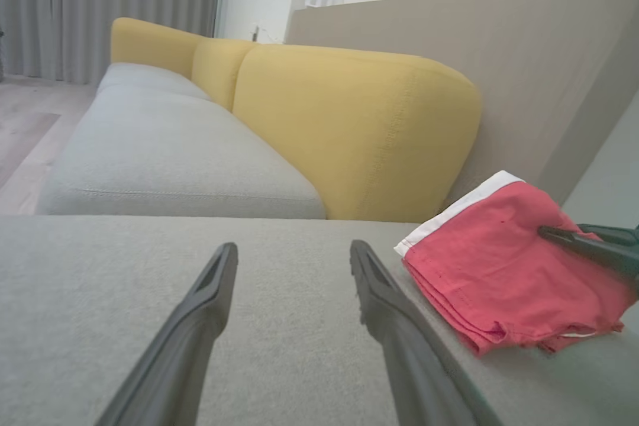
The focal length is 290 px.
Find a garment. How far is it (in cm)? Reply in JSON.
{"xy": [493, 266], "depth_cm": 28.5}
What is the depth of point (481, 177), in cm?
72.9
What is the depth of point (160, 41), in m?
2.270
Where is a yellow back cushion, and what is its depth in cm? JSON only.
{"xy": [356, 123], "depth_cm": 66.7}
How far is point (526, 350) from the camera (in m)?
0.295
